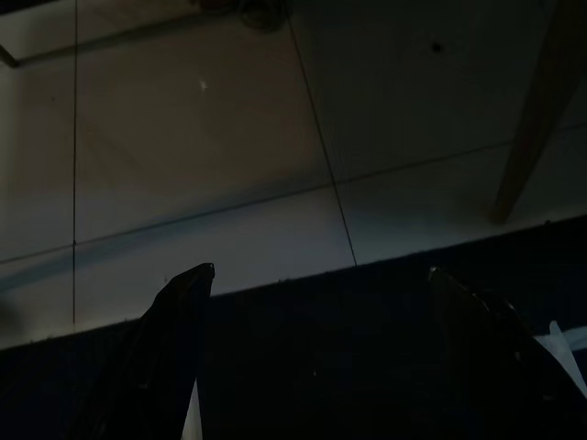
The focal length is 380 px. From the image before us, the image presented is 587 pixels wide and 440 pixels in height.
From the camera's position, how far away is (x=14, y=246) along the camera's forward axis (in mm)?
827

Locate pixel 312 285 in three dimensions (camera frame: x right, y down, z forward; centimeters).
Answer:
(3.0, 12.9, 72.7)

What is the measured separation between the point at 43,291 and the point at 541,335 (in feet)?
3.191

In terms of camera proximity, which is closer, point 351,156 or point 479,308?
point 479,308

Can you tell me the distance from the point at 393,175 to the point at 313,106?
244 millimetres

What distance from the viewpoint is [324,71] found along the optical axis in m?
0.891

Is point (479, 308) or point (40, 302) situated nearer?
point (479, 308)

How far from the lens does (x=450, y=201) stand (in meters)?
0.785

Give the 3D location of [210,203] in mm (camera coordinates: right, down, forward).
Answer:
(-186, -35, 812)

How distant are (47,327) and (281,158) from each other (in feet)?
1.976

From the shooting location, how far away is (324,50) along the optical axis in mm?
910

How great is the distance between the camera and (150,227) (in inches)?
31.76

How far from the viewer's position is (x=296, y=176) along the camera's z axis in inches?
32.17

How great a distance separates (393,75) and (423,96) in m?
0.086

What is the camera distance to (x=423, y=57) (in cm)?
88.0

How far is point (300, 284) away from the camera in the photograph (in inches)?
28.75

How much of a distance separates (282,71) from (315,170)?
27.5 cm

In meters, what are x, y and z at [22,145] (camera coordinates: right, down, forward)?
(-0.662, -0.179, 0.900)

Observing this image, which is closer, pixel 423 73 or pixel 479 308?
pixel 479 308

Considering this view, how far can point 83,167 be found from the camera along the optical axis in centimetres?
86.5

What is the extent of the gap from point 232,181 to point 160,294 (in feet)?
2.435
